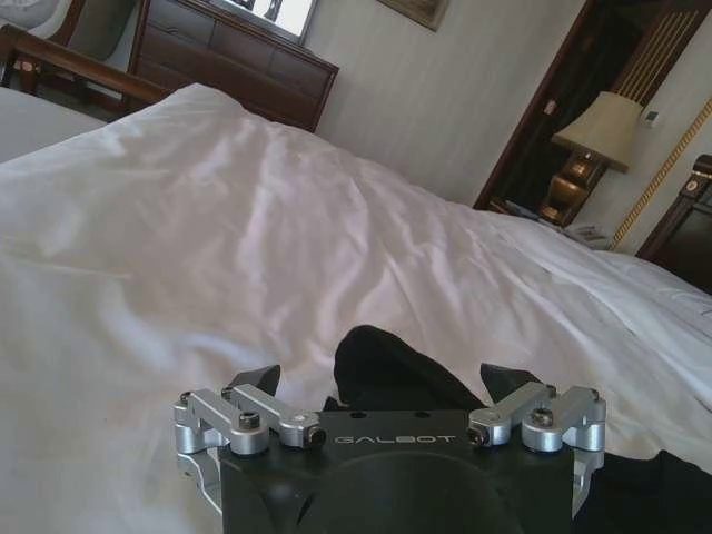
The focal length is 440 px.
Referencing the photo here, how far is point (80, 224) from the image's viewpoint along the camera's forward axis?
369mm

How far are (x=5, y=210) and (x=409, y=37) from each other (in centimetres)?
328.0

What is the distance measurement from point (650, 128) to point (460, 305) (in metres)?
2.349

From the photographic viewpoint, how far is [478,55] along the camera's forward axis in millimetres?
3235

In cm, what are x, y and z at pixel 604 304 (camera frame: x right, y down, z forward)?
(55.8, 7.2, 98.9)

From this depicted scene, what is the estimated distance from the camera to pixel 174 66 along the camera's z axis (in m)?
2.531

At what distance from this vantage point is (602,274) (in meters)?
1.115

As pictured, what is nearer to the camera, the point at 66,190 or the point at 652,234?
the point at 66,190

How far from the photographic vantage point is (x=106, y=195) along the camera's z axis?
435 millimetres

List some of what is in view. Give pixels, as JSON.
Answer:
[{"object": "black shirt", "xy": [389, 361]}]

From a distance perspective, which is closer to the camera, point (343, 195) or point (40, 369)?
point (40, 369)

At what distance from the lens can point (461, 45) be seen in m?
3.185

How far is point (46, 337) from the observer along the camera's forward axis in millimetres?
253

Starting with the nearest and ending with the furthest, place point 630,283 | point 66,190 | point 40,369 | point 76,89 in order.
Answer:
point 40,369, point 66,190, point 630,283, point 76,89

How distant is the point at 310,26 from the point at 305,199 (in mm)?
2737

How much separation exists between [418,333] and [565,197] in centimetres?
226.5

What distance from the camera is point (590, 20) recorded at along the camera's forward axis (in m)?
3.093

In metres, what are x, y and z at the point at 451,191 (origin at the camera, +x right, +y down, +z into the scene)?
(0.778, -0.679, 3.686)
